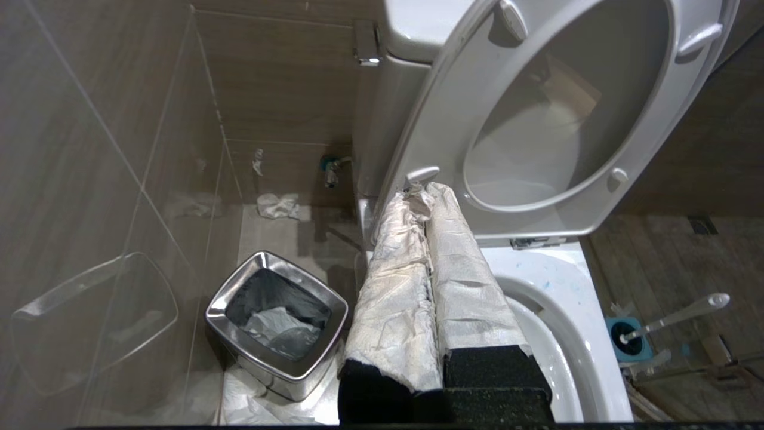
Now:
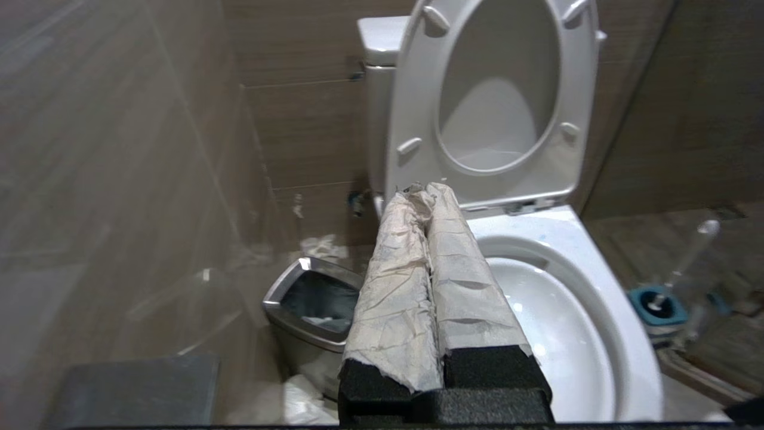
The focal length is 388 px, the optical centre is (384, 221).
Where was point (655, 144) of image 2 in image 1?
[668, 158]
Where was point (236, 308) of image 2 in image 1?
[170, 338]
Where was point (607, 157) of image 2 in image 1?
hidden
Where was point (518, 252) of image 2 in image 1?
[514, 291]
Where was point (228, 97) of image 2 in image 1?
[170, 38]
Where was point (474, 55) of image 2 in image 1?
[543, 73]
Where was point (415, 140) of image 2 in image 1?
[433, 167]
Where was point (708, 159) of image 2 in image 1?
[709, 178]
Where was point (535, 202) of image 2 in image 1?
[547, 239]
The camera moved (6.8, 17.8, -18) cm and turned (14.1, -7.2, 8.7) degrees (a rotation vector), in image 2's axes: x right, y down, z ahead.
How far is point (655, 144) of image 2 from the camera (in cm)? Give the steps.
In image 1: (668, 158)
Lens distortion: small
With the camera's turn undone = (668, 158) rotated by (-14.1, 7.2, -8.7) degrees = (735, 203)
Disparity in x = 735 − 655 = 80 px
Pixels from centre = 735 − 384 = 351 px
Depth = (focal length × move right − pixels from centre × move ahead) ÷ disparity = (388 × 6.8 − 351 × (-18)) ÷ 80 = (2638.4 − (-6318)) ÷ 80 = 8956.4 ÷ 80 = 112.0 cm
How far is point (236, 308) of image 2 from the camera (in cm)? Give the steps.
In image 1: (170, 338)
Lens distortion: small
With the camera's turn undone = (170, 338) rotated by (-14.1, 7.2, -8.7) degrees = (237, 473)
Disparity in y = 473 − 308 = 165 px
Pixels from centre = 473 − 221 = 252 px
Depth = (focal length × move down − pixels from centre × move ahead) ÷ disparity = (388 × 17.8 − 252 × (-18)) ÷ 165 = (6906.4 − (-4536)) ÷ 165 = 11442.4 ÷ 165 = 69.3 cm
